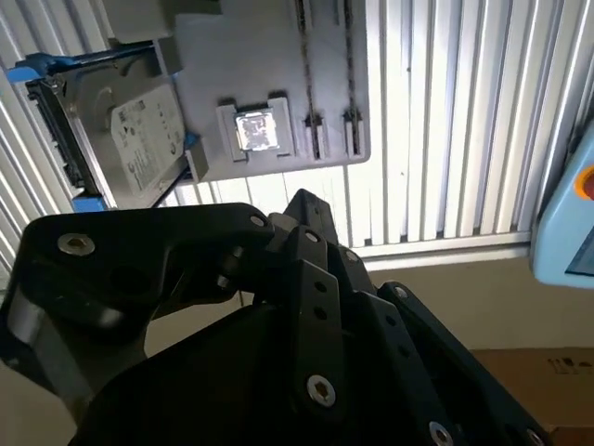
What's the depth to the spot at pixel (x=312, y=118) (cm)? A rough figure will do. Roughly 33 centimetres.
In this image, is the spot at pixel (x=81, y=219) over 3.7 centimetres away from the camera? Yes.
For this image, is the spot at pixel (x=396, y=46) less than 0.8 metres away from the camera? Yes.
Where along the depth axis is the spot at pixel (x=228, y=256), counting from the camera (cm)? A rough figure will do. Roughly 10 centimetres.
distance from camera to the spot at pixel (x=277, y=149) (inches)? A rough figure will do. Roughly 14 inches.
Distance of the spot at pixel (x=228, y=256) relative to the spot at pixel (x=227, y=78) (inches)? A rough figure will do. Roughly 10 inches.
